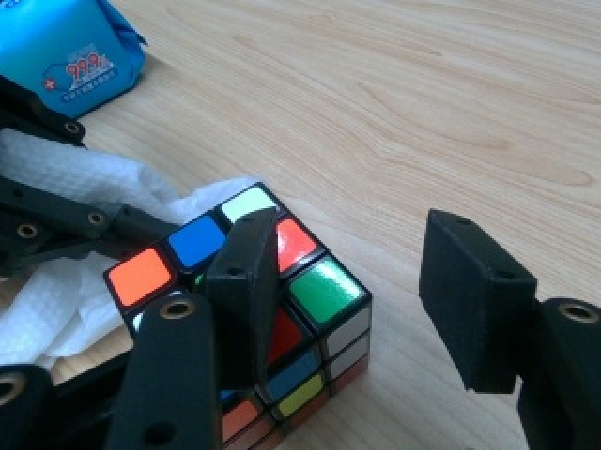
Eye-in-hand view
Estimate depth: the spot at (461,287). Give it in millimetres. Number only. 83
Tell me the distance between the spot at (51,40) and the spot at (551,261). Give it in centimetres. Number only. 27.6
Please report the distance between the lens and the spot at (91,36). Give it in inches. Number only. 9.6
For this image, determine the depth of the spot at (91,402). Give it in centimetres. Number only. 6.4
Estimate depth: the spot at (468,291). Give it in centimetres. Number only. 7.9
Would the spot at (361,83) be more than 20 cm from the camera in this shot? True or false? true
